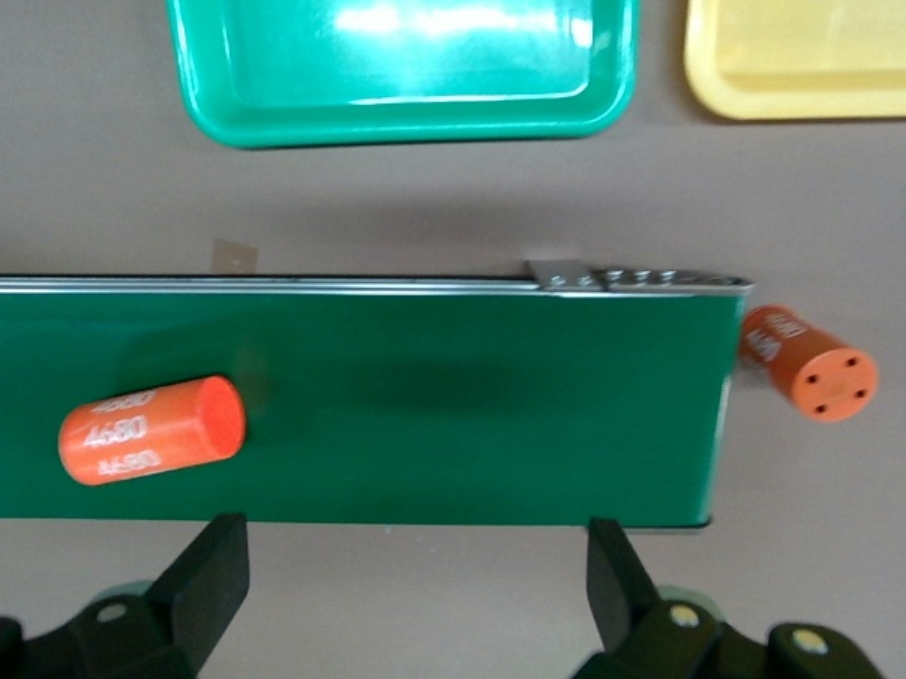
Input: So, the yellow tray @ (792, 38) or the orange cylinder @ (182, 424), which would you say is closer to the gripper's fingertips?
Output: The orange cylinder.
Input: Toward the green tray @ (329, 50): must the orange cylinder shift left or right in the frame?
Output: Right.
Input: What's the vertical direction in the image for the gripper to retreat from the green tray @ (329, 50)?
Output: Down.
